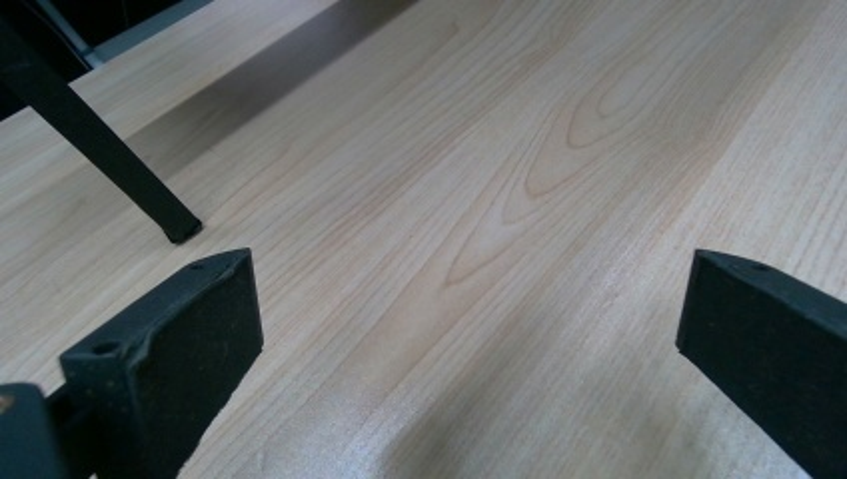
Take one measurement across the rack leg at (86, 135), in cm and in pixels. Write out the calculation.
Physical size: about 2.1 cm
Opposite edges: (76, 146), (103, 120)
Apparent size = sqrt((103 - 76)^2 + (146 - 120)^2) = 37 px
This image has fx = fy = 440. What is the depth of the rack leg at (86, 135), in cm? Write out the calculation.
Distance from the camera = focal length * physical size / apparent size = 440 * 2.1 / 37 = 25.0 cm
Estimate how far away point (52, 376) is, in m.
0.261
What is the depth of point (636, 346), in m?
0.184
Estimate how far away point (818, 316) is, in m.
0.065
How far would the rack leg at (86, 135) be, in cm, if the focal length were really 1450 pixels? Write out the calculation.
Distance from the camera = focal length * physical size / apparent size = 1450 * 2.1 / 37 = 82.3 cm
